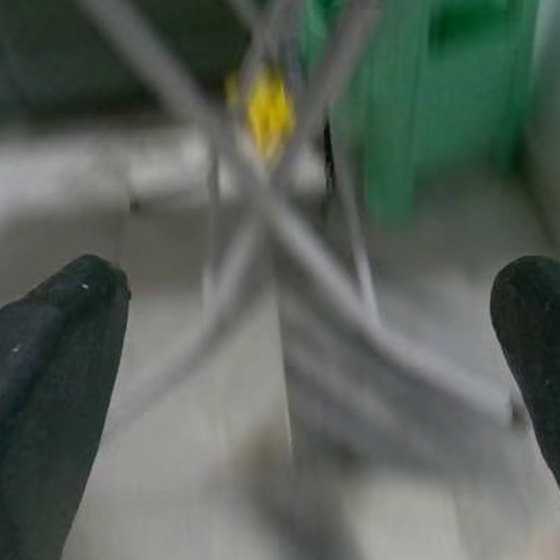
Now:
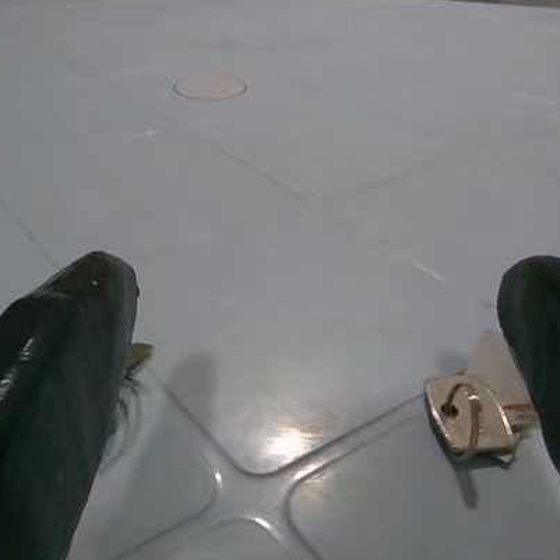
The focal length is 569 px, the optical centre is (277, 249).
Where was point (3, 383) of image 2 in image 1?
on the gripper
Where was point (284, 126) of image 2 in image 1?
out of view
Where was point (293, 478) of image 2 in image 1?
out of view
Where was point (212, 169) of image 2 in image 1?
out of view
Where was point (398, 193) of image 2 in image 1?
out of view
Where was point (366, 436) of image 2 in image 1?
out of view
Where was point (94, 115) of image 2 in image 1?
out of view
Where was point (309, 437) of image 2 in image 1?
out of view
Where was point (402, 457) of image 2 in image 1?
out of view
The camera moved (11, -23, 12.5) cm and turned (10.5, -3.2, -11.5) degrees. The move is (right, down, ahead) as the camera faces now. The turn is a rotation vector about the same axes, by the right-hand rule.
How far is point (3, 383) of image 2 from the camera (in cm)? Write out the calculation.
In image 1: it moves with the camera, so can't triangulate
Depth by eye ≈ 6.1 cm
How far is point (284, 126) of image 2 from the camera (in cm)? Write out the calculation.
In image 1: out of view, so can't triangulate
Depth by eye ≈ 34.5 cm
